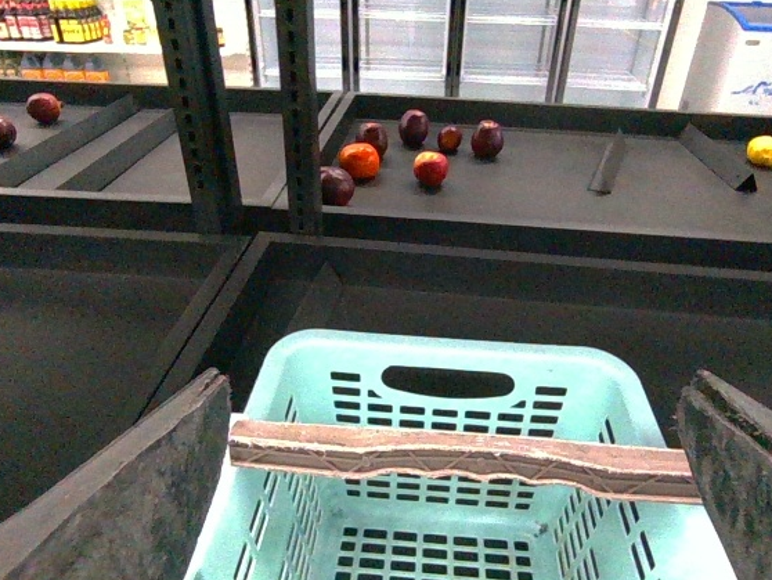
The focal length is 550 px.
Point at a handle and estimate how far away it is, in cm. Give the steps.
Location: (458, 457)
Opposite edges: (464, 476), (467, 434)
Apparent size = √((467 − 464)² + (476 − 434)²) = 42 px
Physical size ≈ 1.8 cm
Distance = focal length × physical size / apparent size = 550 × 1.8 / 42 = 23.6 cm
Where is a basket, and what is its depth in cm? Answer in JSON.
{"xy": [437, 540], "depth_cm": 49.4}
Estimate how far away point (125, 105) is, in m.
1.577
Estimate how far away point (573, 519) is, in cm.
44.7
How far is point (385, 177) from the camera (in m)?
1.234
